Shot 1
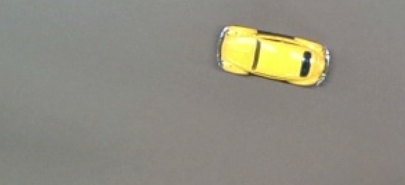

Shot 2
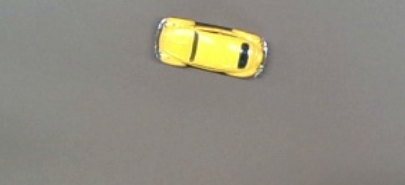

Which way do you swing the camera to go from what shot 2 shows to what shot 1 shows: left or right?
left
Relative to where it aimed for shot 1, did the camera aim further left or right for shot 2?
right
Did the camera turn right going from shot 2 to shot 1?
no
